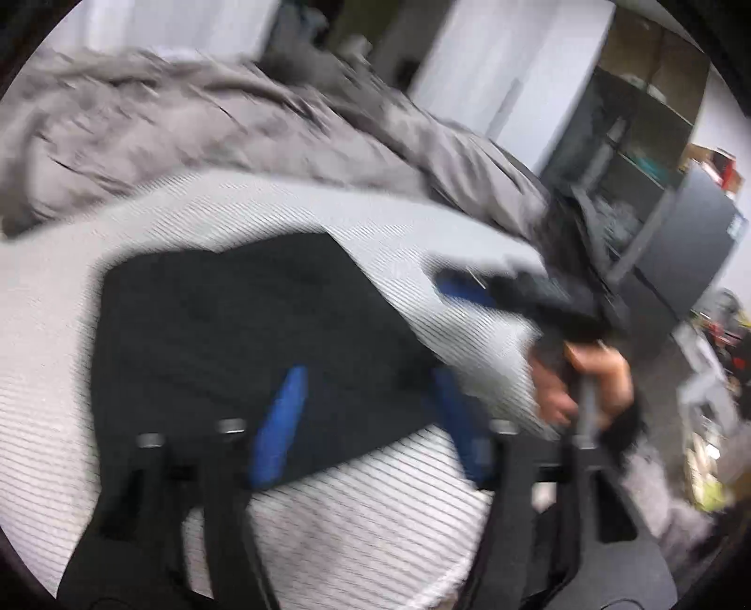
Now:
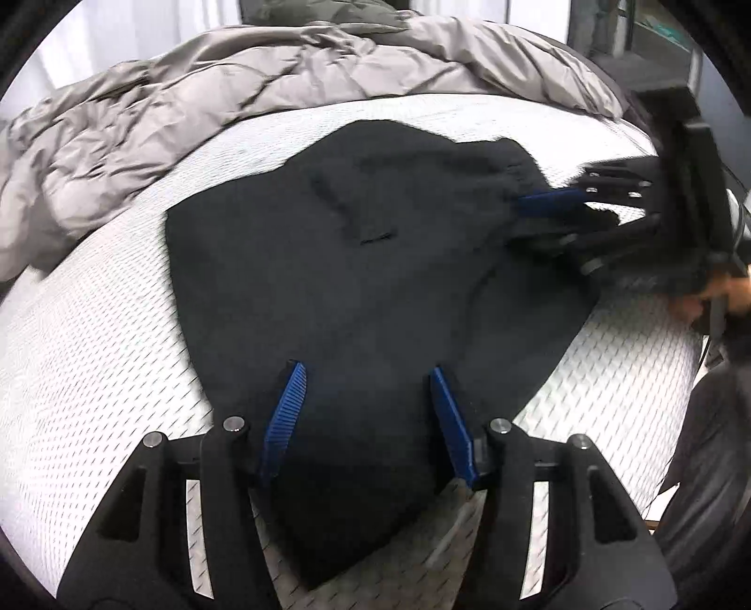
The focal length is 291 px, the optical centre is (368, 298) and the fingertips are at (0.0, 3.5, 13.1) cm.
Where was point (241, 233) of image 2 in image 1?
[166, 308]
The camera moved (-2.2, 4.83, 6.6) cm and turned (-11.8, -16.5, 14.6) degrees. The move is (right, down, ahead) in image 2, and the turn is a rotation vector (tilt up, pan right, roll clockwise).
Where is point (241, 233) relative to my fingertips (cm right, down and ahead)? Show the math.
Same point in image 1: (166, 308)
Lens distortion: too large to triangulate
Depth ≈ 19.4 cm
Right of the camera ≈ -9.2 cm
Down from the camera ≈ -4.7 cm
From the fingertips = (right, down, depth) − fingertips = (-9.2, -4.7, 19.4) − (0.0, 3.5, 13.1) = (-9.2, -8.2, 6.3) cm
Is that point where the fingertips would close? no
